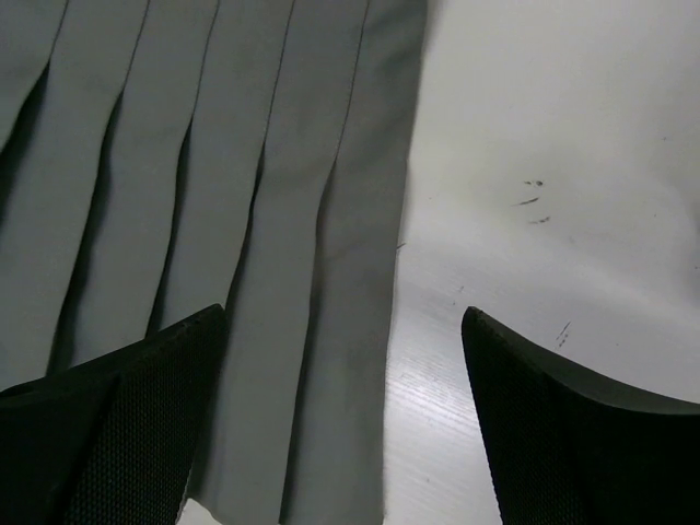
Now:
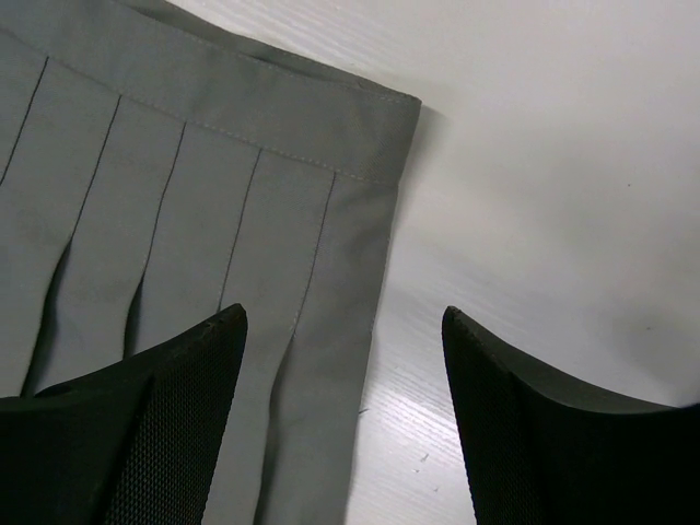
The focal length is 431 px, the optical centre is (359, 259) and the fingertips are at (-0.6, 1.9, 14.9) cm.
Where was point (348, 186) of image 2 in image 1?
[382, 4]
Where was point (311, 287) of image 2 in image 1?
[350, 113]
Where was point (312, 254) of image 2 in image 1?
[350, 80]
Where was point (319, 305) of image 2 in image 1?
[359, 130]
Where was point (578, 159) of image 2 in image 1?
out of view
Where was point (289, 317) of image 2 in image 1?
[331, 145]
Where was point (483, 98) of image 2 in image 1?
out of view
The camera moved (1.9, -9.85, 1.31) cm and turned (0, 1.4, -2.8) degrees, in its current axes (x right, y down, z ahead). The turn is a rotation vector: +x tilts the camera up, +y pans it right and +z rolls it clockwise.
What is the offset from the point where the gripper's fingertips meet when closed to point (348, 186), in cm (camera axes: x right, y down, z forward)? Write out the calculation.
Same point in image 1: (382, 4)
Lens distortion: small
Corrected for the turn = (382, 4) rotated by (0, -1.4, 2.8) degrees = (384, 6)
Parallax in y = 6 - 186 = -180 px
Pixels from centre = 6 - 259 = -253 px
Depth = (focal length * move down - pixels from centre * move ahead) / parallax = (431 * (-9.85) - (-253) * 1.31) / (-180) = (-4245.35 - (-331.43)) / (-180) = -3913.92 / (-180) = 21.7 cm
Right of the camera = (x - centre x) * depth / focal length = (348 - 359) * 21.7 / 431 = -0.6 cm
Down from the camera = (y - centre y) * depth / focal length = (186 - 259) * 21.7 / 431 = -3.7 cm
From the fingertips = (right, down, depth) - fingertips = (-0.6, -3.7, 21.7) - (-0.6, 1.9, 14.9) = (0.0, -5.6, 6.8) cm
Between the fingers? no
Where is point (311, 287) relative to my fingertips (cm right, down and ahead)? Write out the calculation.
Same point in image 1: (350, 113)
Lens distortion: small
Corrected for the turn = (350, 113) rotated by (0, -1.4, 2.8) degrees = (347, 112)
Parallax in y = 112 - 287 = -175 px
Pixels from centre = 112 - 259 = -147 px
Depth = (focal length * move down - pixels from centre * move ahead) / parallax = (431 * (-9.85) - (-147) * 1.31) / (-175) = (-4245.35 - (-192.57)) / (-175) = -4052.78 / (-175) = 23.2 cm
Right of the camera = (x - centre x) * depth / focal length = (311 - 359) * 23.2 / 431 = -2.6 cm
Down from the camera = (y - centre y) * depth / focal length = (287 - 259) * 23.2 / 431 = 1.5 cm
From the fingertips = (right, down, depth) - fingertips = (-2.6, 1.5, 23.2) - (-0.6, 1.9, 14.9) = (-2.0, -0.4, 8.3) cm
Between the fingers? no
